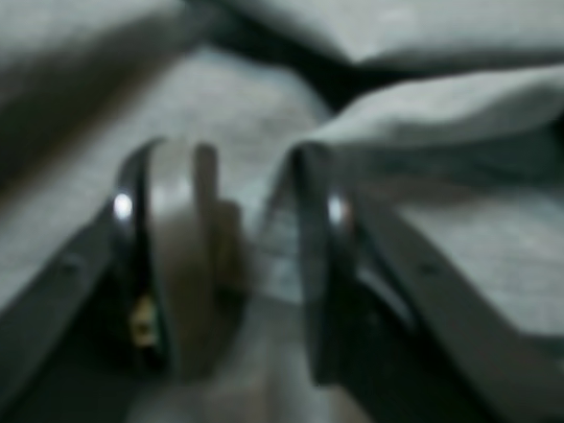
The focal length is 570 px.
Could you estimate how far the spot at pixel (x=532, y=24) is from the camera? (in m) The depth is 0.125 m.
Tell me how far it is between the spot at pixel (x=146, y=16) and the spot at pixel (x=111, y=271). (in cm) I'd say 8.0 cm.
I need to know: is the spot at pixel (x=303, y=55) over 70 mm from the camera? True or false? True.
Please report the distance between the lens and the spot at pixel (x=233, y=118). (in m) I'd estimate 0.146 m.
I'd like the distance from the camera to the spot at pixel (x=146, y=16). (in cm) The depth is 13.9 cm.
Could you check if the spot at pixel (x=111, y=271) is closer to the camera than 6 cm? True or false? False.
